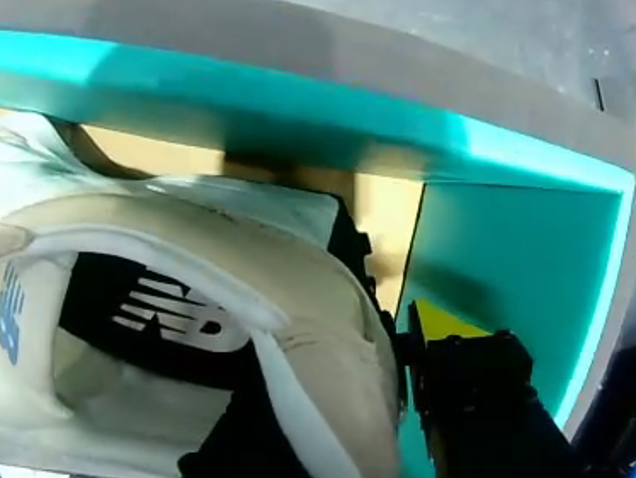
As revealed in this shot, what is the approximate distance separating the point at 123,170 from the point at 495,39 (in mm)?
1202

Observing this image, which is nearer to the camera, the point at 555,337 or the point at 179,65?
the point at 179,65

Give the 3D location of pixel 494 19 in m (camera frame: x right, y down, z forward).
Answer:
(0.574, -0.722, 0.932)

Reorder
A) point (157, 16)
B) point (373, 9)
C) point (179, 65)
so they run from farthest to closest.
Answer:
1. point (373, 9)
2. point (157, 16)
3. point (179, 65)

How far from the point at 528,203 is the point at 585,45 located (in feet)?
4.998

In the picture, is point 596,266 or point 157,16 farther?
point 157,16

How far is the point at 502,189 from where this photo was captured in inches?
5.00

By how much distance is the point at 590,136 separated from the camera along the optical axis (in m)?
0.224

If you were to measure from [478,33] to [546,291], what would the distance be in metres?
1.159

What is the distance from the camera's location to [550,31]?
0.965 metres

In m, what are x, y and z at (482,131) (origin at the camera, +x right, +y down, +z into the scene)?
(0.032, -0.020, 0.062)

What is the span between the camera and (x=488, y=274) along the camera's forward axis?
0.133 metres

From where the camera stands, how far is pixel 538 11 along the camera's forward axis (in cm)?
94.1

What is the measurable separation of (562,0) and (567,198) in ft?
4.965

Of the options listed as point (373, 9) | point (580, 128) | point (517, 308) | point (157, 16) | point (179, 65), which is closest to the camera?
point (179, 65)

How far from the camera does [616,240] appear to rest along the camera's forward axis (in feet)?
0.246

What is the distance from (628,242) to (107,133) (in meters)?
0.432

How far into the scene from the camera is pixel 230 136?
10.9cm

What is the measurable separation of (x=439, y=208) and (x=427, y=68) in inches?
3.44

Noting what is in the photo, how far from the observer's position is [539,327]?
3.98 inches

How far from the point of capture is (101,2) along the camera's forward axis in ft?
0.515

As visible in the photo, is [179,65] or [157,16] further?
[157,16]

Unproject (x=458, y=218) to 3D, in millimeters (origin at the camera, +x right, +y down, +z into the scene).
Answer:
(65, -8, 160)
